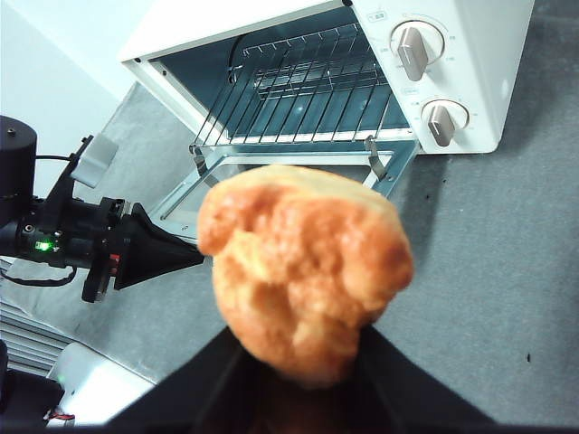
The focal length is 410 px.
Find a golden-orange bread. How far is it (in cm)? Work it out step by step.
Pixel: (303, 272)
Opposite edges: (205, 196), (376, 317)
Size in pixels = √((376 − 205)² + (317 − 196)²) = 209 px
Actual size ≈ 4.5 cm
Distance from the camera = focal length × actual size ÷ size in pixels = 410 × 4.5 ÷ 209 = 8.8 cm
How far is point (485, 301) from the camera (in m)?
0.319
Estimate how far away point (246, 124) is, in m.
0.557
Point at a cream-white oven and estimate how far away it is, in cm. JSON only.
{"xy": [493, 81], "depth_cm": 31.2}
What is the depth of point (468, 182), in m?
0.378
